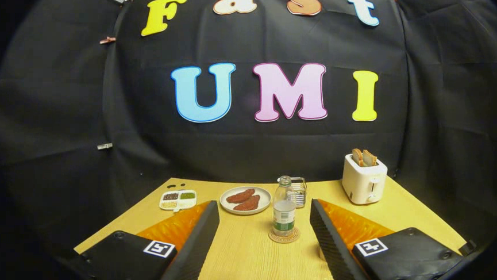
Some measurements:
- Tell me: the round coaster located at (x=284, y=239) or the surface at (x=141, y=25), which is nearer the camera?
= round coaster located at (x=284, y=239)
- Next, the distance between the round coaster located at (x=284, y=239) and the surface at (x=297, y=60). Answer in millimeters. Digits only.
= 839
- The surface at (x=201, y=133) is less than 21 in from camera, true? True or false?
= False.
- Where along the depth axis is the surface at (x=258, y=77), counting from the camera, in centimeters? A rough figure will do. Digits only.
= 82
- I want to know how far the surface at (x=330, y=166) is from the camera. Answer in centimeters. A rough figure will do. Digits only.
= 90
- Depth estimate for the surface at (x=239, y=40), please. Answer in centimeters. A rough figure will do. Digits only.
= 78
